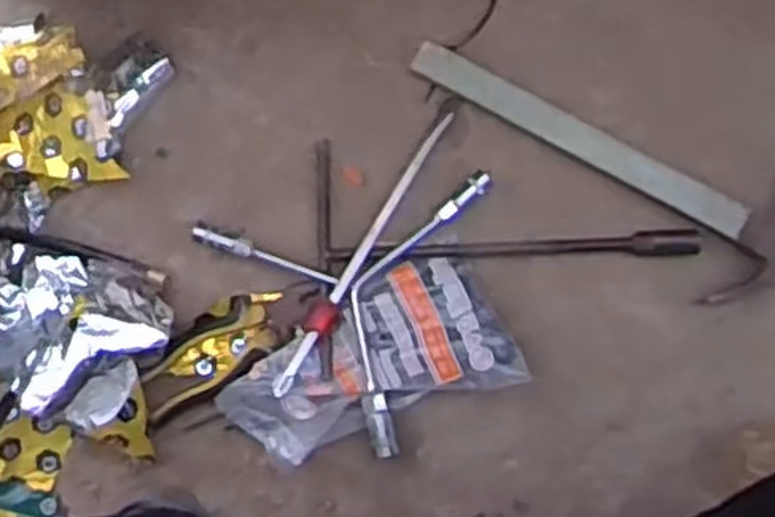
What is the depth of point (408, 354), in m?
0.746
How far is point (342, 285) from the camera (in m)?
0.758
